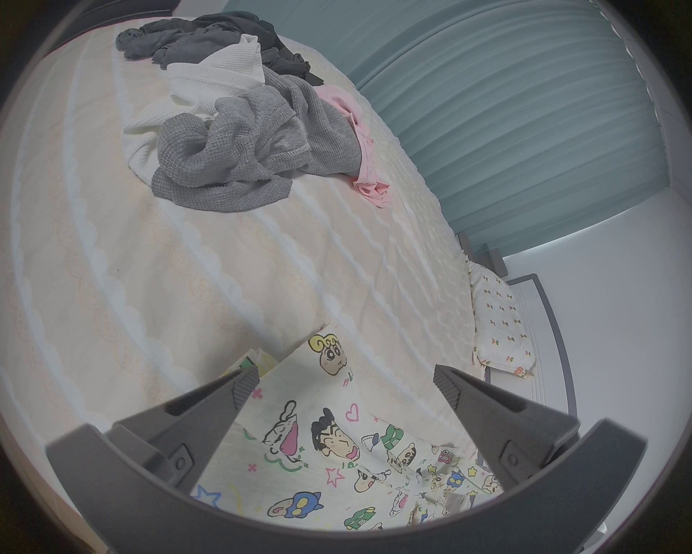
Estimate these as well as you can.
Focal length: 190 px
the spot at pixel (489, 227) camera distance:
124.5 cm
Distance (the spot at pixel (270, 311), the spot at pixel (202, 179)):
12.7 cm
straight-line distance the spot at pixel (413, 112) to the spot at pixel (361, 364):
140.1 cm
